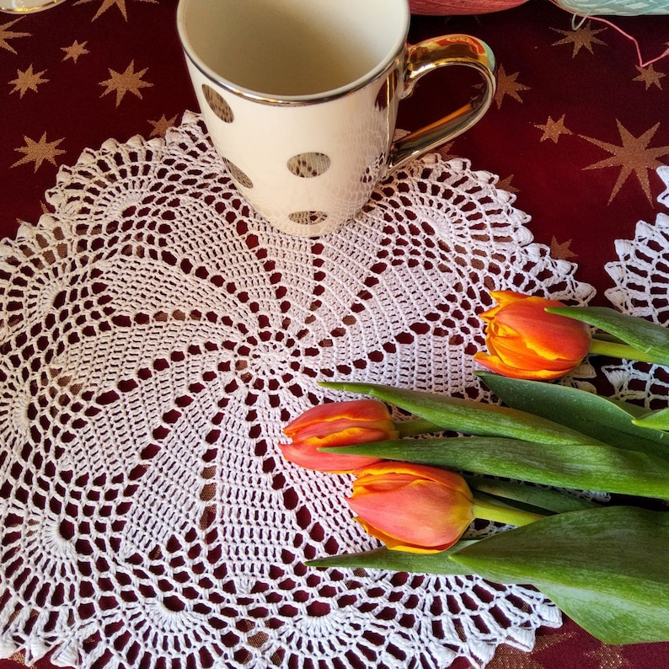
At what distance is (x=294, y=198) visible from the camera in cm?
38

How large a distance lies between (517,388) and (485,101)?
175 millimetres

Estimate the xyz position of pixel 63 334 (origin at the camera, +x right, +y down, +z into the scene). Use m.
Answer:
(-0.17, 0.00, 0.39)

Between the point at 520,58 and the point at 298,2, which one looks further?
the point at 520,58

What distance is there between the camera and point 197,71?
32cm

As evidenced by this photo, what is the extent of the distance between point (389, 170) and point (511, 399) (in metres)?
0.17

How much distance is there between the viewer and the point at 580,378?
37 centimetres

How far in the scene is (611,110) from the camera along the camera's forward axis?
0.47 metres

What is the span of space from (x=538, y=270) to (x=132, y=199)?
28cm

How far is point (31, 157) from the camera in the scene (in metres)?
0.45

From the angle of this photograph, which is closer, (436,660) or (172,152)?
(436,660)

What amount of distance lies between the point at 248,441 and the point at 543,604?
185 mm

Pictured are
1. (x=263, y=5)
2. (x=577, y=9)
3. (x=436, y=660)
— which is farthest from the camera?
(x=577, y=9)

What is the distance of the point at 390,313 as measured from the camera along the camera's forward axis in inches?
15.8

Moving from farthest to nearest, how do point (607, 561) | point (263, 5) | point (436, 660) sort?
point (263, 5)
point (436, 660)
point (607, 561)

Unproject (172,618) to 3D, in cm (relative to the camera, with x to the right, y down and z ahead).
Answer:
(-9, 15, 33)

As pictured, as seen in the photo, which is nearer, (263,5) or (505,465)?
(505,465)

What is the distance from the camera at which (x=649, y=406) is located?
37 centimetres

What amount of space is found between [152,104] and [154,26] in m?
0.08

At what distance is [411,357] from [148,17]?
356 millimetres

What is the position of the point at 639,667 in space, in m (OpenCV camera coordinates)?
(0.16, 0.17, 0.33)

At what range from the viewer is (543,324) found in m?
0.33

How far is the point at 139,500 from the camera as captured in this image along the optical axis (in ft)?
1.17
